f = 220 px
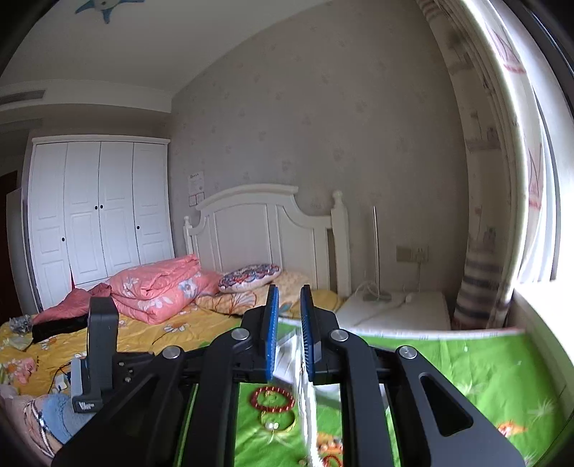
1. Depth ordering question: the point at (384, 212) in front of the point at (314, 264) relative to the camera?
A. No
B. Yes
B. Yes
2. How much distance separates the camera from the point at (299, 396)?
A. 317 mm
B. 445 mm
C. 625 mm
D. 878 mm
A. 317 mm
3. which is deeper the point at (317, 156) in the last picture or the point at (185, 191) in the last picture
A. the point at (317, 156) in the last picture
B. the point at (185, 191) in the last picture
B. the point at (185, 191) in the last picture
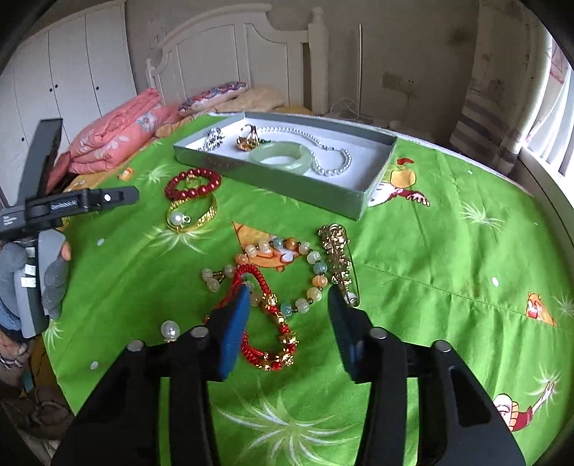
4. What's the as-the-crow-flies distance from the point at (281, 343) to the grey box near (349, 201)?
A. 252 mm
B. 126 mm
B. 126 mm
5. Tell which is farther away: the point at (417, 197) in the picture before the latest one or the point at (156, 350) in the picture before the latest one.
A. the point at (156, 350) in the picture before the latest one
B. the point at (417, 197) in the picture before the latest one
B. the point at (417, 197) in the picture before the latest one
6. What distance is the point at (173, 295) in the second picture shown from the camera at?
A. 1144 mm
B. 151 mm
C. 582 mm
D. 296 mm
B. 151 mm
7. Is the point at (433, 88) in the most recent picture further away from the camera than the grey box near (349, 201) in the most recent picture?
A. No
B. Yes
B. Yes
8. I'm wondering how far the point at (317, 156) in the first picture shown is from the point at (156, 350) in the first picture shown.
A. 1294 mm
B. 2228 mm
A. 1294 mm
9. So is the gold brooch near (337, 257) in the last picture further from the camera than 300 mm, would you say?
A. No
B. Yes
A. No
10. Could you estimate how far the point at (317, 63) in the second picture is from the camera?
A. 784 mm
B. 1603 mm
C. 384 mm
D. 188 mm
A. 784 mm
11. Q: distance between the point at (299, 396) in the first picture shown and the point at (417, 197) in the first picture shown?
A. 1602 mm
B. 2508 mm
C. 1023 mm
C. 1023 mm
